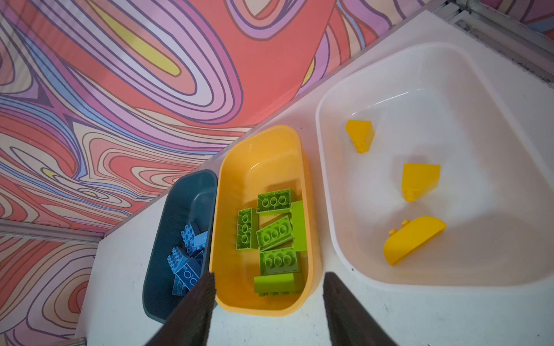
| the white tub near (449, 89) fingertip range (mm) | 301 |
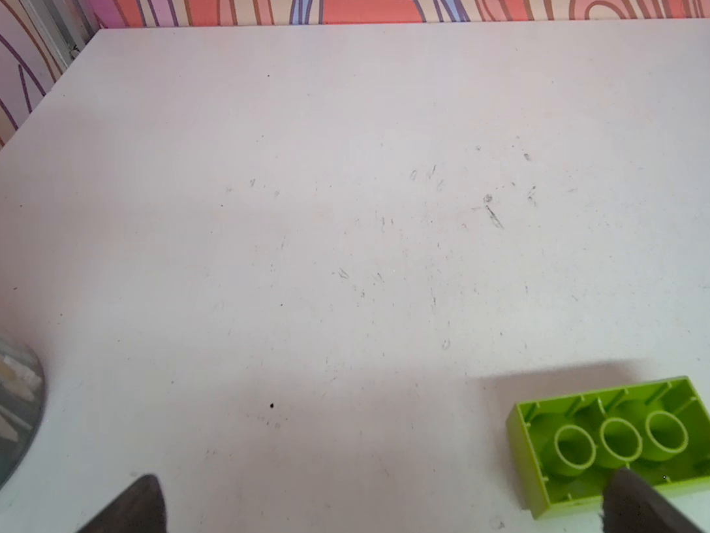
| the upside-down green lego near (624, 446) fingertip range (mm) | 102 |
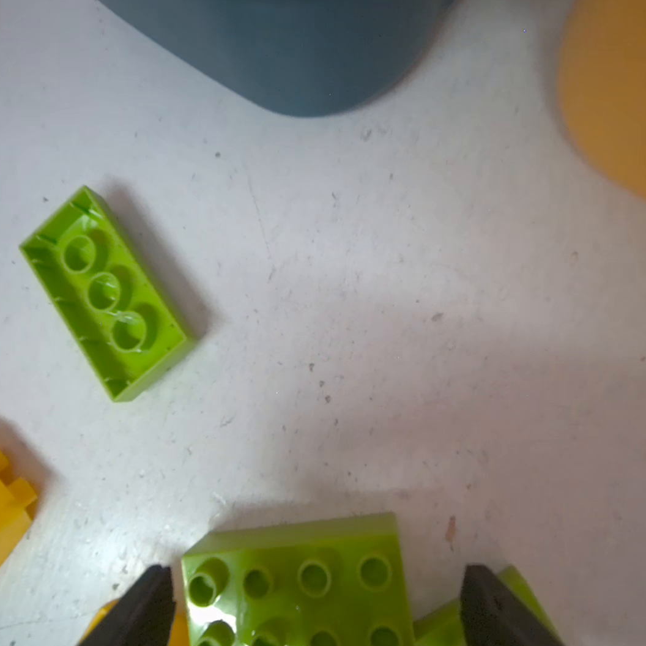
| the lime green brick near (292, 599) fingertip range (mm) | 23 |
